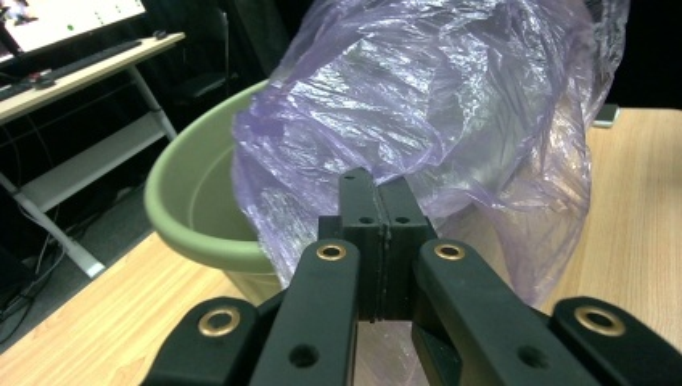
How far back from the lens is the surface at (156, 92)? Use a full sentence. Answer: The surface at (156, 92) has a depth from the camera of 2.029 meters.
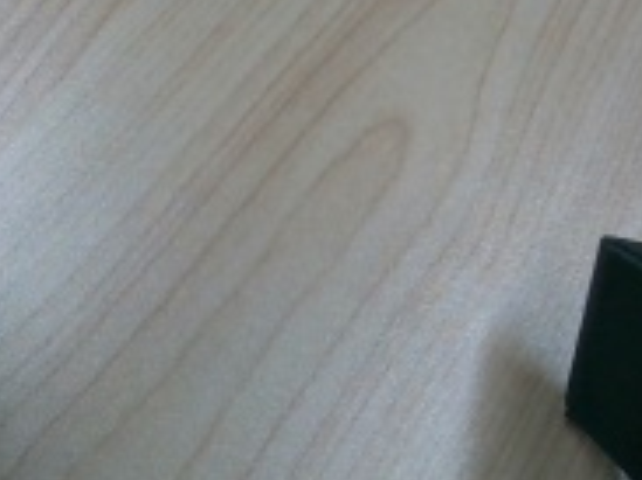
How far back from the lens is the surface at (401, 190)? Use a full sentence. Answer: The surface at (401, 190) has a depth from the camera of 0.116 meters.
